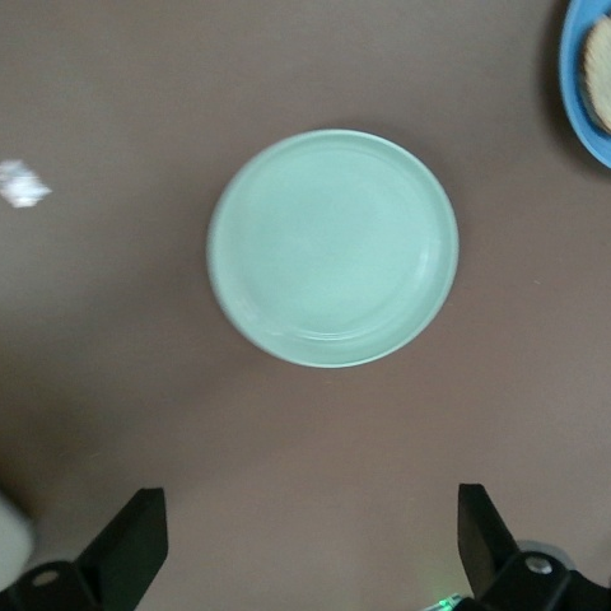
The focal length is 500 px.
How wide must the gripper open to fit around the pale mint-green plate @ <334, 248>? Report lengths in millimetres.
207 mm

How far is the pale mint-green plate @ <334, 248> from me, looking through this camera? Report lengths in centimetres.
41.7 cm

